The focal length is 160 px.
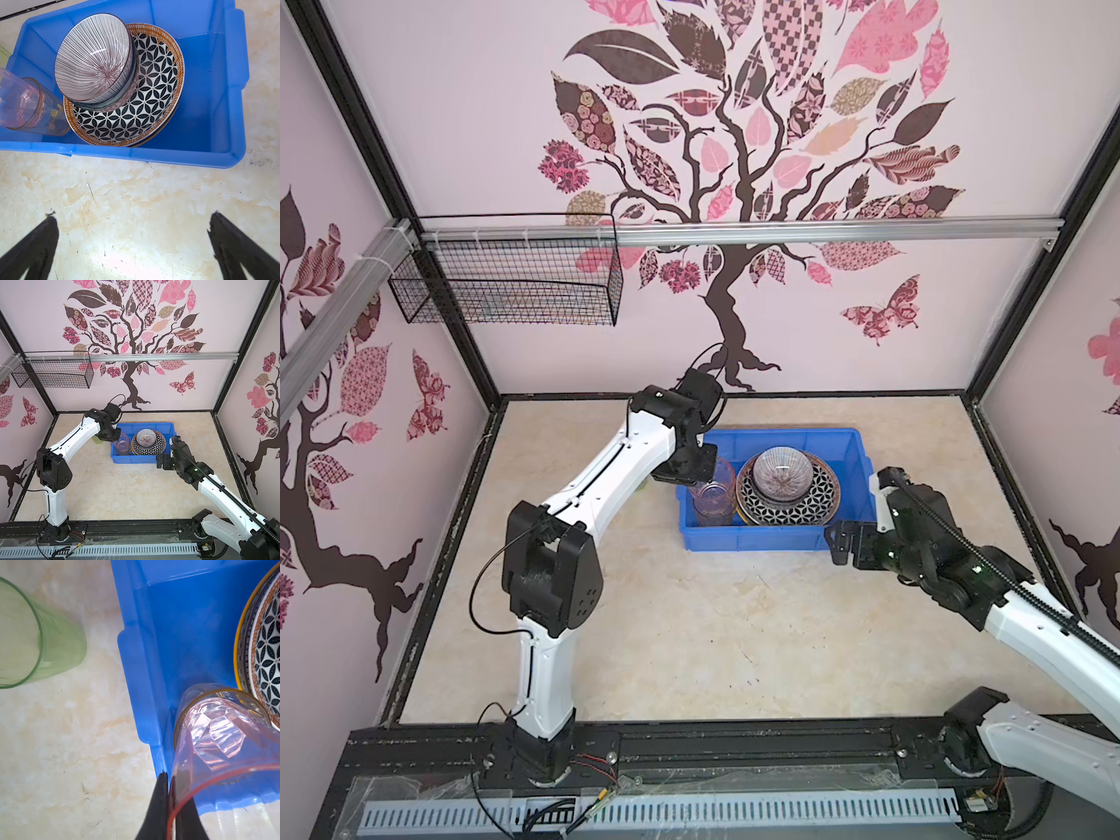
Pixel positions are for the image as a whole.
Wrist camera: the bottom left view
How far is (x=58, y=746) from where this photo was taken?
27.4 centimetres

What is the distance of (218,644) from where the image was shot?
19.0cm

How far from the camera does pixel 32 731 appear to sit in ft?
0.904

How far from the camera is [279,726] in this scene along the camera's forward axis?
14.5 centimetres

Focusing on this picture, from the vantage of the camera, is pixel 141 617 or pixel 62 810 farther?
pixel 62 810

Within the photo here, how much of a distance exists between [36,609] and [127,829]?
0.318 meters

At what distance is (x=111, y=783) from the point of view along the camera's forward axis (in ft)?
0.893

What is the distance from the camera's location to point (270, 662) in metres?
0.159

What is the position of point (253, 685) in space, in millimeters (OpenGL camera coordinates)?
(115, 13, -140)

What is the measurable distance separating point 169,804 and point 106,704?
0.187 metres

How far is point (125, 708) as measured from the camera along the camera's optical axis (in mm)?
240

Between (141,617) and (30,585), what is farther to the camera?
(30,585)

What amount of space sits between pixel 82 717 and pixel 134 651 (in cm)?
16.5

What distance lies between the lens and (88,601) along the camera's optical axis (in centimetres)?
21.8

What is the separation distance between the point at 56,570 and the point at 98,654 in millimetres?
106

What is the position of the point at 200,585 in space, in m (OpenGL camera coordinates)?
(0.075, 0.134, -0.181)

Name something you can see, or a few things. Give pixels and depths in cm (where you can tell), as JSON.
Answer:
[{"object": "blue bin", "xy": [137, 621], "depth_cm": 11.9}, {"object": "green tumbler", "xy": [4, 632]}, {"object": "pink tumbler", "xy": [258, 768]}, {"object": "geometric plate", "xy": [270, 669], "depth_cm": 16.0}, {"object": "amber-rimmed tumbler", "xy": [222, 692]}]
